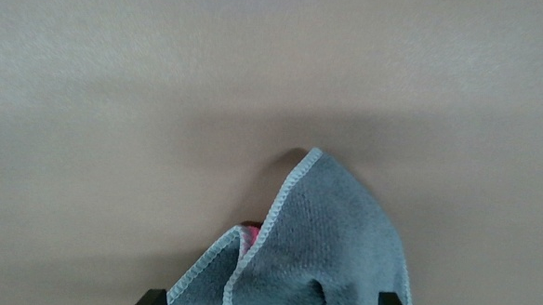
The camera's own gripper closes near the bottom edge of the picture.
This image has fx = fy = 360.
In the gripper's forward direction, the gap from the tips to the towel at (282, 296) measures 0.8 cm.
